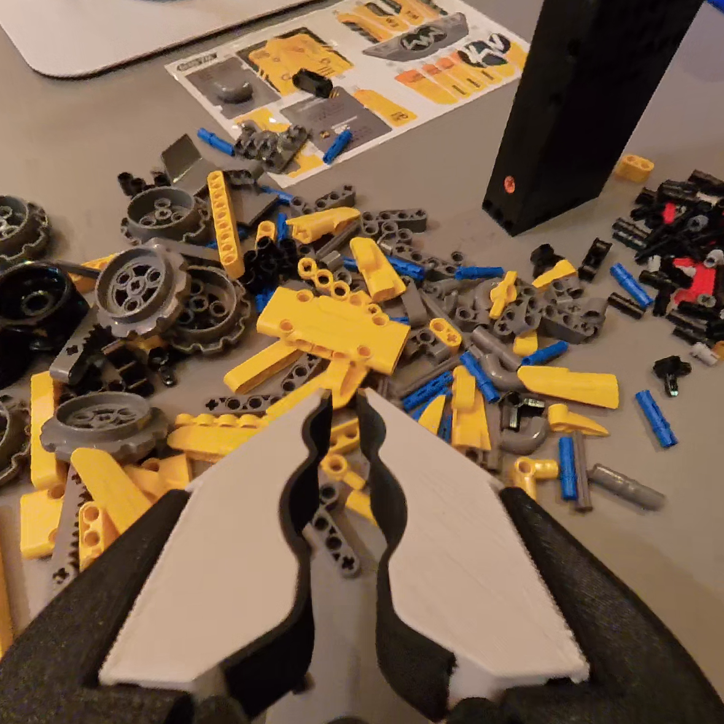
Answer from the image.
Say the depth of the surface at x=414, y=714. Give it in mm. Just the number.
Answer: 132
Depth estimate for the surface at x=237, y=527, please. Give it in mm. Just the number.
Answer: 82
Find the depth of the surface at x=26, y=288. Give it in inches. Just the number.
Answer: 7.6
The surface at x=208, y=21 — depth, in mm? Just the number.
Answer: 346
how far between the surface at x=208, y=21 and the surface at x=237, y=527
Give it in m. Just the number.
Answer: 0.359
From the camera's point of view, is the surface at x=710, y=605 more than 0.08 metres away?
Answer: yes
